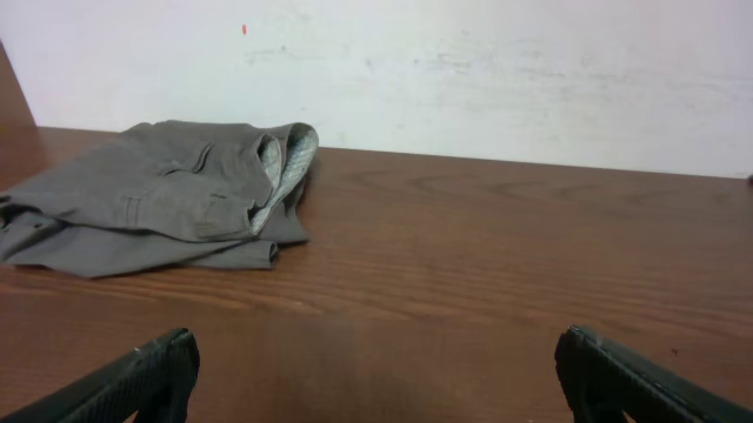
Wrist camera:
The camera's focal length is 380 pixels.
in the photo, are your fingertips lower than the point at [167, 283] Yes.
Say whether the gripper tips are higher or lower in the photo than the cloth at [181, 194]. Lower.
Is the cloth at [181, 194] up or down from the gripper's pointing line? Down.
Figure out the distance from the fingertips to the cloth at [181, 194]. 32.6 centimetres.
